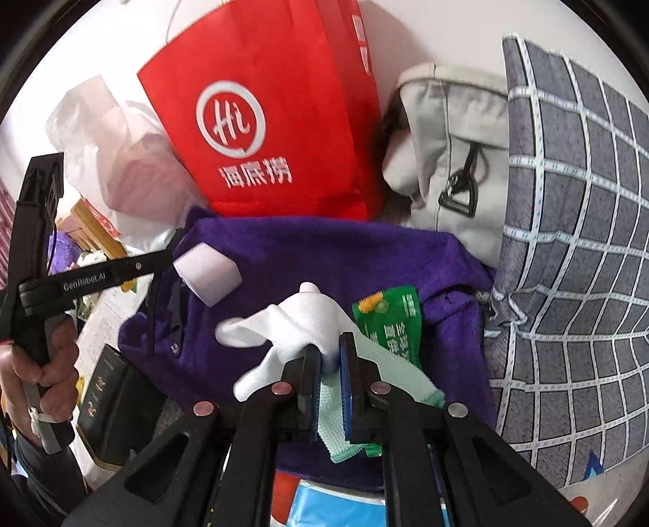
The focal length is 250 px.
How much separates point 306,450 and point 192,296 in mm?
208

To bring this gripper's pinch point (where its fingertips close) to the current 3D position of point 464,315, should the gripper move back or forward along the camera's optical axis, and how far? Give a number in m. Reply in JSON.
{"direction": "forward", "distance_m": 0.028}

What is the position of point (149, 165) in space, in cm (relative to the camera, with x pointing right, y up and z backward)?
(-25.3, 15.5, -25.9)

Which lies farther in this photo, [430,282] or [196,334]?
[196,334]

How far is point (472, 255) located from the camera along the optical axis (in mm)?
190

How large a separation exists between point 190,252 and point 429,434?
297mm

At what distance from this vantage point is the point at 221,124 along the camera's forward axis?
0.20 metres

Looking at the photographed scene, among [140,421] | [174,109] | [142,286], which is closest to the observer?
[140,421]

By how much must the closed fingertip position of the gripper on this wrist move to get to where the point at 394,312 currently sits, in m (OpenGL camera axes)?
(0.047, 0.009, -0.051)

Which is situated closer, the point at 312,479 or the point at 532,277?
the point at 312,479

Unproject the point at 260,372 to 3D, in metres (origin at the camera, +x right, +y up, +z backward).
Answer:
(-0.034, -0.047, -0.113)

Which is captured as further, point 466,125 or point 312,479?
point 466,125

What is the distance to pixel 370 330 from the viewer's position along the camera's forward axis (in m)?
0.18

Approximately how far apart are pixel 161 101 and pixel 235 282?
0.23m

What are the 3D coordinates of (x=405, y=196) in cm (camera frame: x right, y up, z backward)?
(9.2, 9.5, -28.2)

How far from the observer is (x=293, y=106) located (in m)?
0.17

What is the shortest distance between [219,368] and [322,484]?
14.9cm

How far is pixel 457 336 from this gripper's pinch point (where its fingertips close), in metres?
0.09

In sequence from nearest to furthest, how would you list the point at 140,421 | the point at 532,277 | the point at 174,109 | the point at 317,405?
the point at 317,405
the point at 532,277
the point at 140,421
the point at 174,109

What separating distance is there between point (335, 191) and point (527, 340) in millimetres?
212

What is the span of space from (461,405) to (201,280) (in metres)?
0.25

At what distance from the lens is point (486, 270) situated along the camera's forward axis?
186mm

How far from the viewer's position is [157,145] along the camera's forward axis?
286 millimetres

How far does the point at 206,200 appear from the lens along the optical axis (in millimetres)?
323

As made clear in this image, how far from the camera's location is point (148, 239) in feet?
1.01

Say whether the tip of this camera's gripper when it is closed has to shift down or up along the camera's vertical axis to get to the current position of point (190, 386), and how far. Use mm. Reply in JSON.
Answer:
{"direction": "down", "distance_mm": 66}

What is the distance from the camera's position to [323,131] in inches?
7.19
